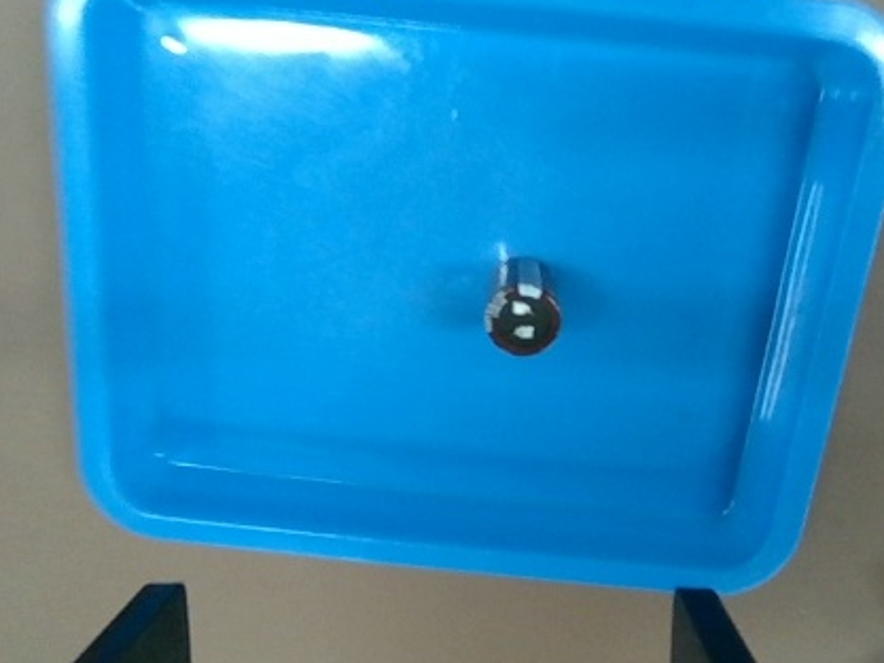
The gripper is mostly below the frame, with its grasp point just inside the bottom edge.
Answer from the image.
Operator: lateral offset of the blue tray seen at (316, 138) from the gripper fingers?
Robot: Around 0.060 meters left.
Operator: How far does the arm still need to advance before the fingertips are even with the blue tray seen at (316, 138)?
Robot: About 0.198 meters.
